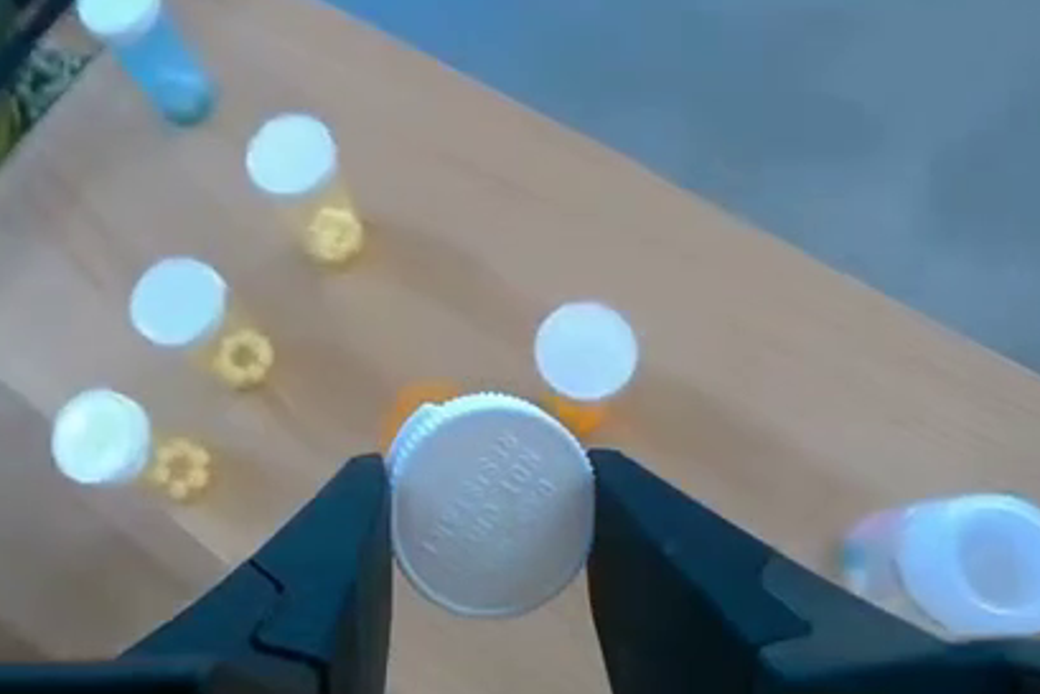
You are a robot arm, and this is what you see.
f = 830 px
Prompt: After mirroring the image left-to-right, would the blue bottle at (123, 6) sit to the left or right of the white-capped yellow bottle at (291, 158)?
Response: right

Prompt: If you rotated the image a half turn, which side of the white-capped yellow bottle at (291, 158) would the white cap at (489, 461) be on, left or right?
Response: left

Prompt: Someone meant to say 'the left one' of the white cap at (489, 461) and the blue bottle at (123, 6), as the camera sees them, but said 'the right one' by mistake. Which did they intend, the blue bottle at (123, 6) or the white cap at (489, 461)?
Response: the blue bottle

